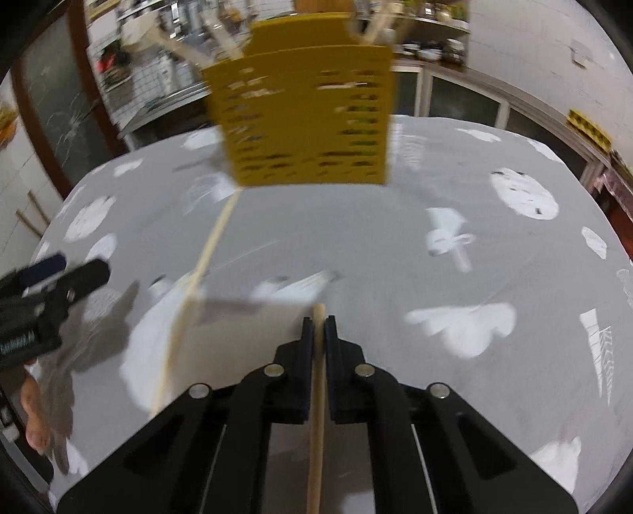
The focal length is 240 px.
Estimate the true distance between the point at 268,186 and the point at 225,373.
A. 17.3 cm B. 26.5 cm C. 40.5 cm D. 11.3 cm
A
What depth does the camera see the point at 442,100 at?
A. 144.2 cm B. 51.3 cm C. 72.4 cm D. 102.2 cm
D
Need depth of the point at 225,373 from the camera.
A. 12.6 cm B. 19.6 cm
A
what is distance of the point at 310,226 to the camera
A. 18.9 cm B. 9.3 cm
A
Quick check: how far is the point at 442,100 from the point at 360,211?
A. 70.0 cm B. 35.8 cm C. 136.7 cm
C
Tell me the distance from the camera to the point at 411,68.
A. 63.4 cm B. 95.7 cm
B
Let me know the depth of the point at 268,186.
A. 22.9 cm B. 36.2 cm
A
